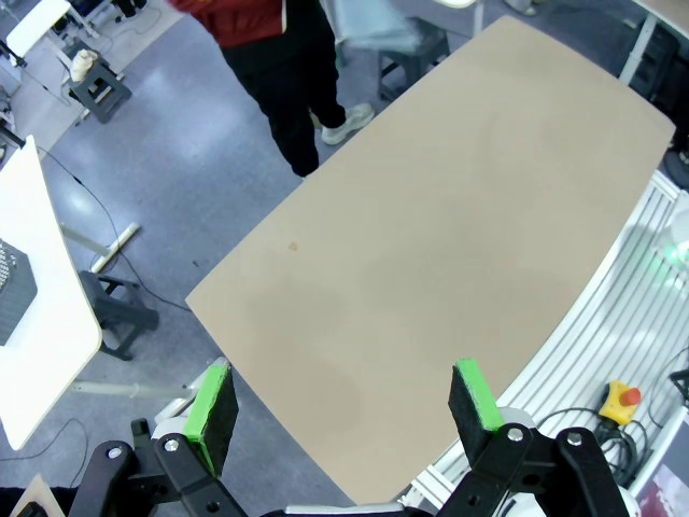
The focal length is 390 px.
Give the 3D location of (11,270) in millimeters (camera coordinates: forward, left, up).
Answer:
(864, 992, -17)

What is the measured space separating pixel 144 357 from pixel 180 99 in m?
1.696

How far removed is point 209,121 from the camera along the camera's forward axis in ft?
7.213

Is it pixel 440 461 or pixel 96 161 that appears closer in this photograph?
pixel 440 461

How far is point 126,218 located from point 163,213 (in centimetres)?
29.6

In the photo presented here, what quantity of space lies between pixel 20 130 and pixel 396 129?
13.689 ft

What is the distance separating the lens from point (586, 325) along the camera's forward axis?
77.3 cm

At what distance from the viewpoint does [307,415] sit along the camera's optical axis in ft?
2.305

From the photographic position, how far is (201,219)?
6.476 ft

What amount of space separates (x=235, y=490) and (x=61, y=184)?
248.8 centimetres

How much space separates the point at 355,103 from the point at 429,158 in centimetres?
136.6

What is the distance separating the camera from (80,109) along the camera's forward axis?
264.8 cm

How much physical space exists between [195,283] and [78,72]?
1.855 metres

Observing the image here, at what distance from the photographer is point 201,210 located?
199.0cm

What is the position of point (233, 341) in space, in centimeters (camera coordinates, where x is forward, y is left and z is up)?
(77.8, 22.8, -15.9)

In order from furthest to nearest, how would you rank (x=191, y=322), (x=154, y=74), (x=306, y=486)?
(x=154, y=74) > (x=191, y=322) > (x=306, y=486)

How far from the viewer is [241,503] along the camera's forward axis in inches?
58.72

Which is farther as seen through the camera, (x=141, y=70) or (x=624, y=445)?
(x=141, y=70)

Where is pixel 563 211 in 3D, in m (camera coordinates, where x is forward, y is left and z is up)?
(0.726, -0.465, 0.113)

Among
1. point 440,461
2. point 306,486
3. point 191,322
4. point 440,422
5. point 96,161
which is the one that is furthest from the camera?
point 96,161

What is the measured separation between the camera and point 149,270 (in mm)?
1949

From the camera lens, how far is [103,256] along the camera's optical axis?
197.4 centimetres

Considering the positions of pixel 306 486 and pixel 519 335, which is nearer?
pixel 519 335
